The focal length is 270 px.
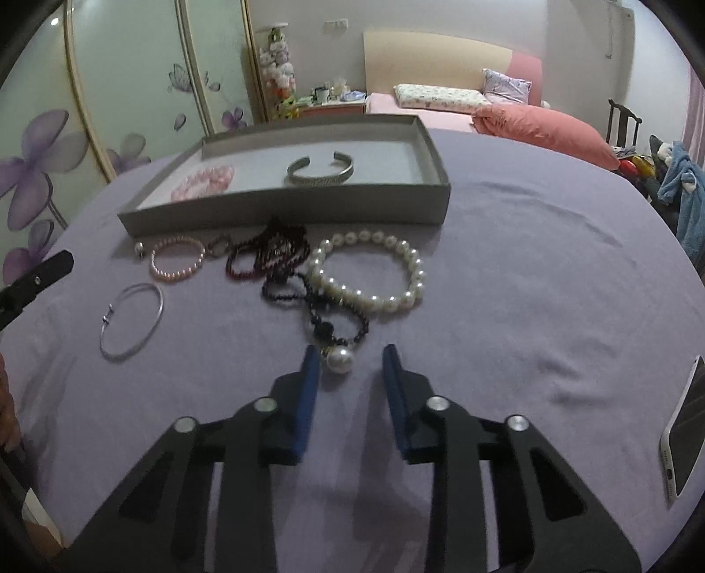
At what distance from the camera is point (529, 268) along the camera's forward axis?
163mm

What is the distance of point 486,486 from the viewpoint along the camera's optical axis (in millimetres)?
84

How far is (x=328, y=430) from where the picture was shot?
0.110 m

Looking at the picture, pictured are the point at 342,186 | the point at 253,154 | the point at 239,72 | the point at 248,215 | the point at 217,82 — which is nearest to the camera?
the point at 342,186

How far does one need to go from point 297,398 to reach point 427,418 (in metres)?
0.041

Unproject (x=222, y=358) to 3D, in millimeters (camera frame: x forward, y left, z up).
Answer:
(136, 72, -39)

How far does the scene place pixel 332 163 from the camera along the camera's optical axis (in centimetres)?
27.3

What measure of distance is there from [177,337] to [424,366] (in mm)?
148

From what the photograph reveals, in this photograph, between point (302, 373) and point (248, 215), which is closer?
point (302, 373)

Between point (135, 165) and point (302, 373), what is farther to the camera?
point (135, 165)

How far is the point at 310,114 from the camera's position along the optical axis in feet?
5.416

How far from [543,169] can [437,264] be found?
0.271 metres

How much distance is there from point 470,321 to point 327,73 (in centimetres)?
227.1

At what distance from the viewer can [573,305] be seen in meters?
0.139

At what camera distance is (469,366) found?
0.407 feet

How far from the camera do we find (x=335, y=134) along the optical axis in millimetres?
321

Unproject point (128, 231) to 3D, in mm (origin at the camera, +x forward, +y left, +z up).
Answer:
(220, 248, 63)

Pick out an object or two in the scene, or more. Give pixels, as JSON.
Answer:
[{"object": "phone", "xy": [683, 430]}, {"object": "open metal cuff", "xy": [320, 171]}, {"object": "white pearl bracelet", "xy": [368, 276]}, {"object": "pink beads", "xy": [204, 182]}, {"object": "small pink pearl bracelet", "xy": [177, 263]}, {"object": "black bead string", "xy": [309, 304]}]
